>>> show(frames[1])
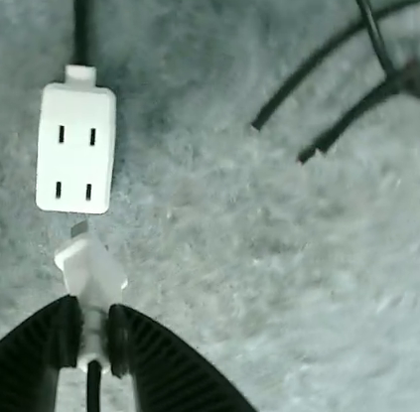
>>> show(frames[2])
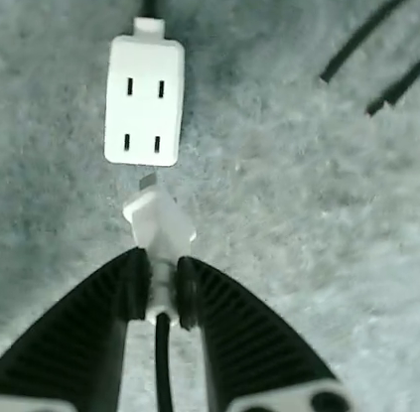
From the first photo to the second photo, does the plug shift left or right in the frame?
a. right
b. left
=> a.
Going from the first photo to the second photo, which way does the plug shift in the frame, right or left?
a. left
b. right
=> b.
